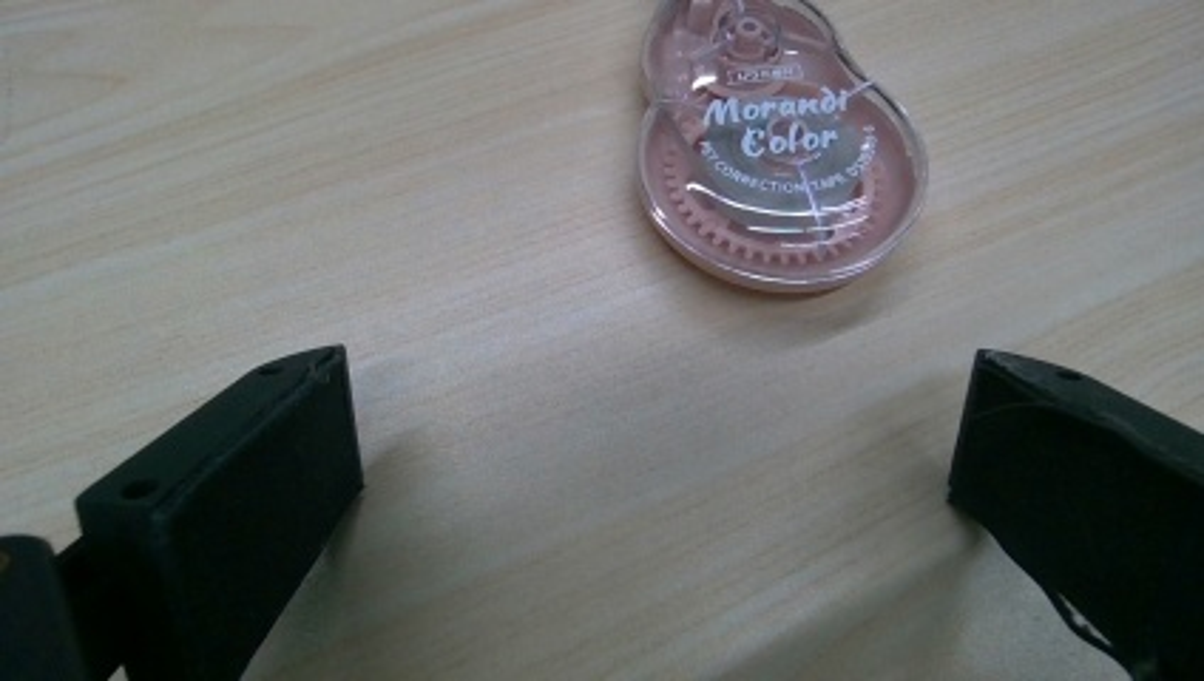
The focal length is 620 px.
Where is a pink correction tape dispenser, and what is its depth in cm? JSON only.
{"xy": [779, 140], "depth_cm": 10.4}
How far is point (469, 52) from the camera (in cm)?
13.9
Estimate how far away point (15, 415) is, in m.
0.101
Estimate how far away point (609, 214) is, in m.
0.119
